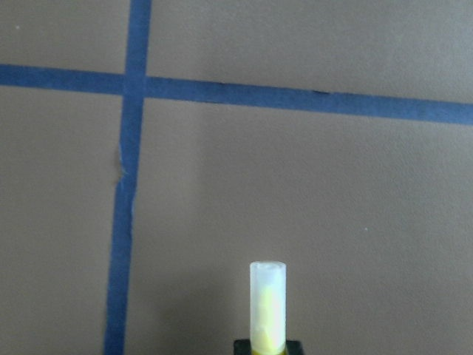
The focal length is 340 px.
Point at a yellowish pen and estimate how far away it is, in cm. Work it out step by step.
Position in the image: (267, 307)
Opposite edges: (250, 308), (285, 308)
Size in pixels = 285 - 250 = 35 px
True size ~ 1.4 cm
Depth = focal length * true size / size in pixels = 340 * 1.4 / 35 = 13.6 cm
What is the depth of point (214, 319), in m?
0.165
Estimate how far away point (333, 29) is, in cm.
16.7
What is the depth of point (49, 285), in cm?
16.4
